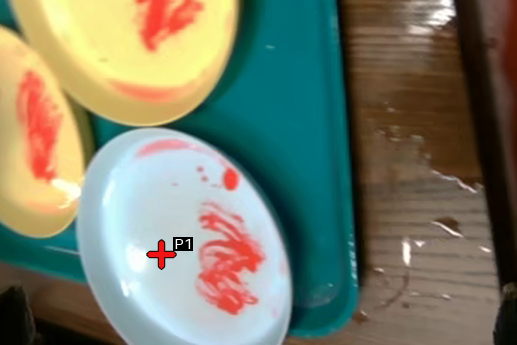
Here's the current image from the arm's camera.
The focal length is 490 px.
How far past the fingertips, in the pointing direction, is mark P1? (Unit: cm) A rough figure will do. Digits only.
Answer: 23
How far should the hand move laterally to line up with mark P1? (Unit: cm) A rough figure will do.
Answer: left: 8
